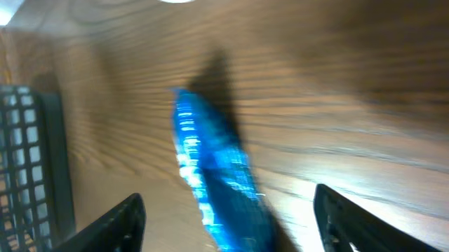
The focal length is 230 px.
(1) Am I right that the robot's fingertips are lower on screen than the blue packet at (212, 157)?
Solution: Yes.
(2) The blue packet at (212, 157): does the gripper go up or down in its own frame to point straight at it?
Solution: Down.
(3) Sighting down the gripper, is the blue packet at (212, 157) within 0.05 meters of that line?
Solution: yes
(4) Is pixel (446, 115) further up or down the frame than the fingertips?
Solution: Up.
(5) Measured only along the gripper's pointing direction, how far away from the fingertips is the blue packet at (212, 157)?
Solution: 75 millimeters.
